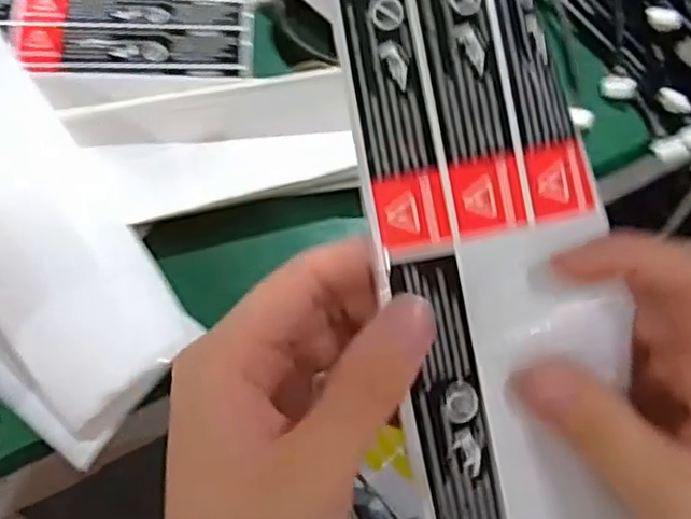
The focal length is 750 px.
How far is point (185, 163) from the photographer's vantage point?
1.220ft

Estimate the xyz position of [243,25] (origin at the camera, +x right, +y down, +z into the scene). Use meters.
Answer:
(-0.056, -0.131, 0.410)

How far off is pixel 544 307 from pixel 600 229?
3.1 cm

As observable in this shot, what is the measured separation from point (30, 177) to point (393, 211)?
199mm

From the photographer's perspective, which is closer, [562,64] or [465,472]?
[465,472]

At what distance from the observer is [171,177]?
0.367 m

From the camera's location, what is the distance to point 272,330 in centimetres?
22.3

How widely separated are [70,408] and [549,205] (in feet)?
0.685

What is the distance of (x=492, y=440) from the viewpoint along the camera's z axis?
0.779 feet

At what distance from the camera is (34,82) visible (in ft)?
1.200

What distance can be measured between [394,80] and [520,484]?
0.131 metres

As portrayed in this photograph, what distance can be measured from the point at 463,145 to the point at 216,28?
0.761 ft

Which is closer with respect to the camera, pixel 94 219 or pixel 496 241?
pixel 496 241

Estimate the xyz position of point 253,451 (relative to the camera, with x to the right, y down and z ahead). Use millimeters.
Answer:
(-25, 52, 211)

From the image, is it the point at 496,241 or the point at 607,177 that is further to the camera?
the point at 607,177

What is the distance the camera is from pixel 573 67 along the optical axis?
430 mm

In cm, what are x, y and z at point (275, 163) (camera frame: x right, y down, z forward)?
(-3.6, -5.0, 38.1)

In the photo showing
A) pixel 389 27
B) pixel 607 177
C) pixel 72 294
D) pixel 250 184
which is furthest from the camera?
pixel 607 177

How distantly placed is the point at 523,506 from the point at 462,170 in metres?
0.107

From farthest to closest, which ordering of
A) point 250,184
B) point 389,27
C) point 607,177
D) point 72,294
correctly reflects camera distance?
point 607,177 → point 250,184 → point 72,294 → point 389,27

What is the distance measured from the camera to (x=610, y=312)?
0.779 ft

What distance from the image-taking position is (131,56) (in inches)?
15.66

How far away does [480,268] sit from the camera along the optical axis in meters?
0.230
